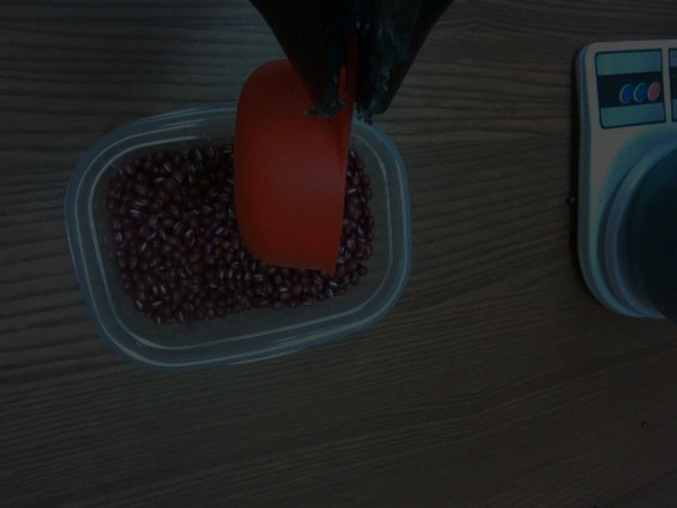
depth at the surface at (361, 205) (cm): 25.5
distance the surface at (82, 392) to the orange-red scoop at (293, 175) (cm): 23.2
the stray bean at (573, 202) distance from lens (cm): 36.2
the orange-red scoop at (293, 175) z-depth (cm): 11.6
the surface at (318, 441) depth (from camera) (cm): 33.0
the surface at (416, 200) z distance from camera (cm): 32.1
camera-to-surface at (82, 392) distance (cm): 27.0
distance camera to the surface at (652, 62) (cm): 34.7
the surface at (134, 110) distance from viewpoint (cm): 25.2
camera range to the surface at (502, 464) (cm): 39.7
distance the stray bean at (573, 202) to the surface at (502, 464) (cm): 23.2
